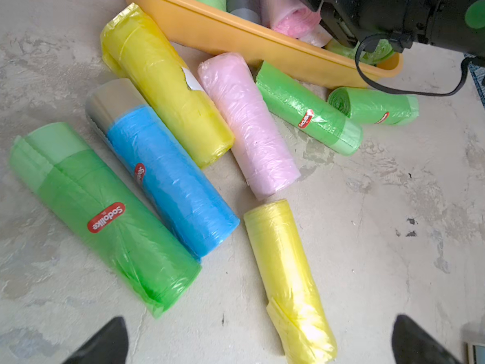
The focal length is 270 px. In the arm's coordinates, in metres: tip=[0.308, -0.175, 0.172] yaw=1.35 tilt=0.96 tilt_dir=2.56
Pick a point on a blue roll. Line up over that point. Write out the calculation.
Blue roll: pixel (171, 183)
Going straight down, the gripper lands at: (176, 309)
Error right in the picture ≈ -0.022 m
Error up in the picture ≈ 0.084 m
Picture right, in the arm's axes = (cos(yaw), sin(yaw)) = (cos(1.35), sin(1.35)) = (0.219, 0.976)
Picture up, in the arm's axes = (-sin(yaw), cos(yaw)) = (-0.976, 0.219)
Move = error right × picture right + error up × picture up = -0.022 × (0.219, 0.976) + 0.084 × (-0.976, 0.219) = (-0.087, -0.003) m
Goal = tip + move = (0.308, -0.175) + (-0.087, -0.003) = (0.221, -0.178) m
Length of the move = √((-0.087)² + (-0.003)²) = 0.087 m
Lined up already (within 0.02 m)? 0.087 ≥ 0.02, so no
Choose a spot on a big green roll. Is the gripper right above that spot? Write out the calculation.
Big green roll: pixel (103, 214)
Going straight down, the gripper lands at: (176, 309)
Error right in the picture ≈ -0.062 m
Error up in the picture ≈ 0.057 m
Picture right, in the arm's axes = (cos(yaw), sin(yaw)) = (cos(1.35), sin(1.35)) = (0.219, 0.976)
Picture up, in the arm's axes = (-sin(yaw), cos(yaw)) = (-0.976, 0.219)
Move = error right × picture right + error up × picture up = -0.062 × (0.219, 0.976) + 0.057 × (-0.976, 0.219) = (-0.069, -0.048) m
Goal = tip + move = (0.308, -0.175) + (-0.069, -0.048) = (0.239, -0.223) m
Length of the move = √((-0.069)² + (-0.048)²) = 0.084 m
Lined up (within 0.02 m)? 0.084 ≥ 0.02, so no
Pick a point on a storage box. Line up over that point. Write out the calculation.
Storage box: pixel (222, 34)
Going straight down, the gripper lands at: (176, 309)
Error right in the picture ≈ 0.005 m
Error up in the picture ≈ 0.226 m
Picture right, in the arm's axes = (cos(yaw), sin(yaw)) = (cos(1.35), sin(1.35)) = (0.219, 0.976)
Picture up, in the arm's axes = (-sin(yaw), cos(yaw)) = (-0.976, 0.219)
Move = error right × picture right + error up × picture up = 0.005 × (0.219, 0.976) + 0.226 × (-0.976, 0.219) = (-0.219, 0.054) m
Goal = tip + move = (0.308, -0.175) + (-0.219, 0.054) = (0.089, -0.121) m
Length of the move = √((-0.219)² + 0.054²) = 0.226 m
Lined up already (within 0.02 m)? 0.226 ≥ 0.02, so no
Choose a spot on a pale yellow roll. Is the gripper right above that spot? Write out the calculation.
Pale yellow roll: pixel (289, 286)
Going straight down, the gripper lands at: (176, 309)
Error right in the picture ≈ 0.085 m
Error up in the picture ≈ 0.016 m
Picture right, in the arm's axes = (cos(yaw), sin(yaw)) = (cos(1.35), sin(1.35)) = (0.219, 0.976)
Picture up, in the arm's axes = (-sin(yaw), cos(yaw)) = (-0.976, 0.219)
Move = error right × picture right + error up × picture up = 0.085 × (0.219, 0.976) + 0.016 × (-0.976, 0.219) = (0.003, 0.086) m
Goal = tip + move = (0.308, -0.175) + (0.003, 0.086) = (0.311, -0.089) m
Length of the move = √(0.003² + 0.086²) = 0.086 m
Lined up (within 0.02 m)? 0.086 ≥ 0.02, so no
